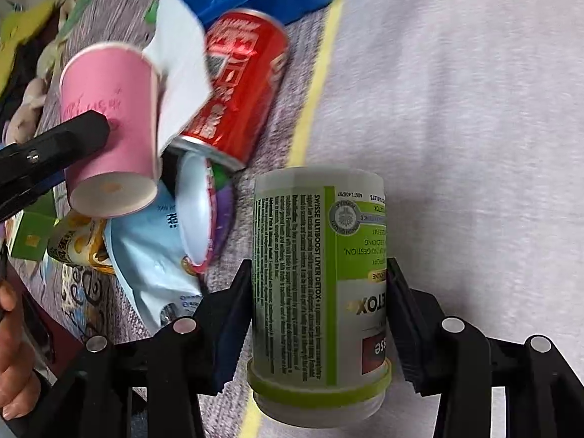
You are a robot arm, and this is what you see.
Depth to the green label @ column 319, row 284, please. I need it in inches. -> 3.5 in.
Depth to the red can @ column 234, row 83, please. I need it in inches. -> 6.1 in.
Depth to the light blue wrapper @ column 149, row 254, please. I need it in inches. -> 6.5 in.
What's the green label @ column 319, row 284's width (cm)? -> 4.4 cm.
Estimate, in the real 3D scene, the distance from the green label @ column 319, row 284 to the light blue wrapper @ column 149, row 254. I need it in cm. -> 12.9 cm.
